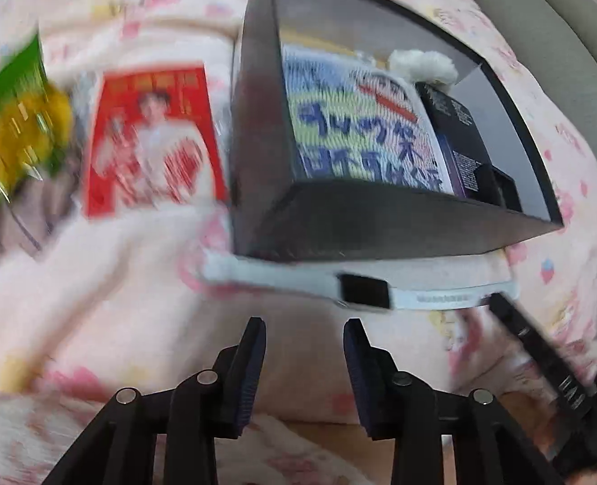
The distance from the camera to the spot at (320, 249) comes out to 15 cm.
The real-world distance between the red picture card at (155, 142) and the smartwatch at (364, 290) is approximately 17 cm.
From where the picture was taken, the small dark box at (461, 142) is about 24 cm away.
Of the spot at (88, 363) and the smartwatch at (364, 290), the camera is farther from the smartwatch at (364, 290).
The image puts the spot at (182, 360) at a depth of 13 cm.
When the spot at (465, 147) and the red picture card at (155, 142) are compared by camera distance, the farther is the spot at (465, 147).
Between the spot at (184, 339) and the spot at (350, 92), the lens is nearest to the spot at (184, 339).
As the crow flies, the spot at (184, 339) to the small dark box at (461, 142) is 30 cm.
